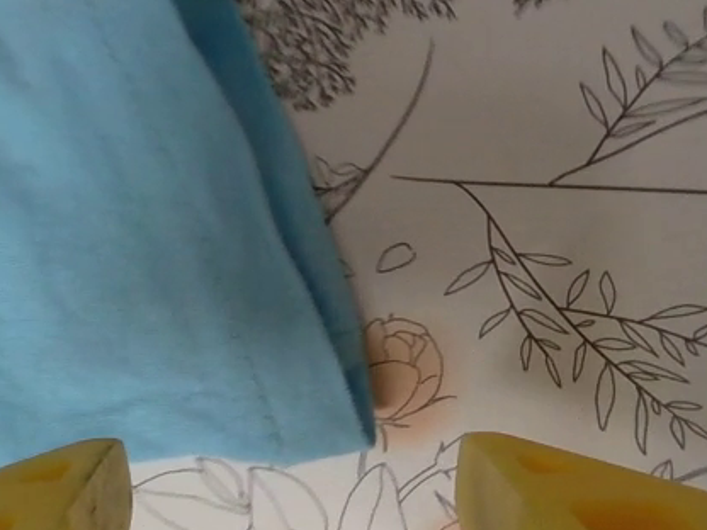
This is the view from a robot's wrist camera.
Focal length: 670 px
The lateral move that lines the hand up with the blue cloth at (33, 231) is 5.3 centimeters left.
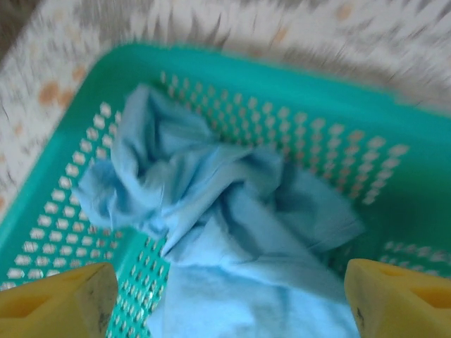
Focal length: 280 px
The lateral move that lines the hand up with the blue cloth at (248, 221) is 1.2 centimeters right.
